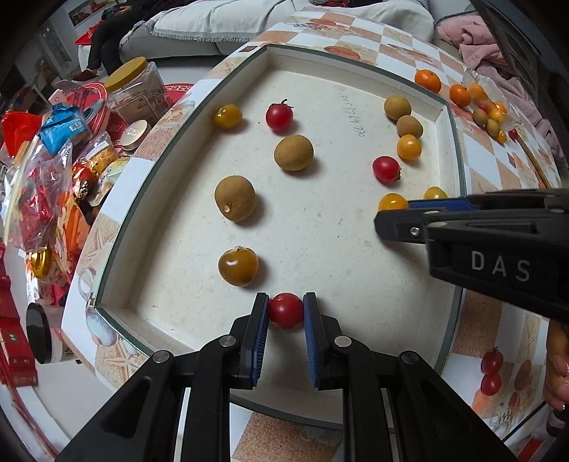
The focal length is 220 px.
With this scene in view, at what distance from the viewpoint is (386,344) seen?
0.12 meters

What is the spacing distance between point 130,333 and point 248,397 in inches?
3.00

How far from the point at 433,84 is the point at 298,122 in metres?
0.20

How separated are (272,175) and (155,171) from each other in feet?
0.27

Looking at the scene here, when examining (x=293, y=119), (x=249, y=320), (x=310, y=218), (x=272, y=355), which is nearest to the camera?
(x=249, y=320)

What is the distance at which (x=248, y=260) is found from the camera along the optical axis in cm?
11.8

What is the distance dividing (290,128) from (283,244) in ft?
0.33

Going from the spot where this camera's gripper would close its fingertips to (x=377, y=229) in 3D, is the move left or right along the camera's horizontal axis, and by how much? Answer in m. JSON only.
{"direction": "right", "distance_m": 0.058}

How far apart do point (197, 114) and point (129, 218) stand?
92mm

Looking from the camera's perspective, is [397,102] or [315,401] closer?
[315,401]

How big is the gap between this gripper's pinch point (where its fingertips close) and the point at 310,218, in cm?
5.4

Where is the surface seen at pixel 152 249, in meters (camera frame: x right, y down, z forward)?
(-0.098, 0.005, 0.138)

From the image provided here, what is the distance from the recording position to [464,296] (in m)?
0.13

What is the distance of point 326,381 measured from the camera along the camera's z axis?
63mm

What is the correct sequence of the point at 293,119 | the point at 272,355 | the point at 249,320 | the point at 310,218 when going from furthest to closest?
the point at 293,119 → the point at 310,218 → the point at 272,355 → the point at 249,320

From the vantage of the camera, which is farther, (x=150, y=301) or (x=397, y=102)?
(x=397, y=102)

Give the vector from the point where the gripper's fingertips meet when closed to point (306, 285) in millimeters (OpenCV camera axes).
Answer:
(12, -9, 1)

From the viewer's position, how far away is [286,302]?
11.2 cm

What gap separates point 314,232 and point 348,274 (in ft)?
0.12

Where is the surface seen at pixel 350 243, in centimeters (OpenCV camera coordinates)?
(4.1, 0.0, 13.9)

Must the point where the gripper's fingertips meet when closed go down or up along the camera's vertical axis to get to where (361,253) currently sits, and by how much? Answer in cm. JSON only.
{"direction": "up", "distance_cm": 2.8}

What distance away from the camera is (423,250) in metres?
0.14

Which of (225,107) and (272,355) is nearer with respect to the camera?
(272,355)

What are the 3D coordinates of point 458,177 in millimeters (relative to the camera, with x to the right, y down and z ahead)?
(134, -51, 127)

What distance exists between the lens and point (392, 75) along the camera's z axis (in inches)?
6.20

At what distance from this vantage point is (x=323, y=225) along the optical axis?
0.465ft

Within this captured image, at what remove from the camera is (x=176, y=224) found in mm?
143
